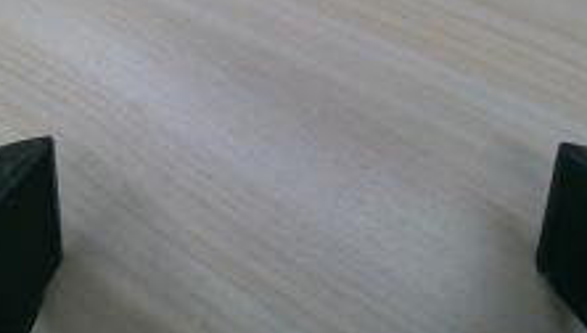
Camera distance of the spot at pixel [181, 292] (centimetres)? 10.1 cm
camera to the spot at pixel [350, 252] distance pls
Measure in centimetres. 10.6 cm
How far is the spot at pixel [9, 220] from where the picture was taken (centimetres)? 6.9 cm
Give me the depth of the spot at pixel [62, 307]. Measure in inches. 3.9 in
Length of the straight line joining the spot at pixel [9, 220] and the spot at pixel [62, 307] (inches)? 1.4 in
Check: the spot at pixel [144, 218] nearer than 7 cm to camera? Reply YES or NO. NO
